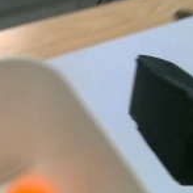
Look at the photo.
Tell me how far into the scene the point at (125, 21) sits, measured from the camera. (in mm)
The depth is 500 mm.
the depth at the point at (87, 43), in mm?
Its depth is about 446 mm.
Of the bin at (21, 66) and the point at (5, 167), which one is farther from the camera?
Probably the point at (5, 167).
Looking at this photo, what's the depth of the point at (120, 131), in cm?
Roughly 33 cm from the viewpoint.
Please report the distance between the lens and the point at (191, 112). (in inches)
Looks like 3 in.
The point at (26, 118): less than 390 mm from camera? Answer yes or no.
Yes
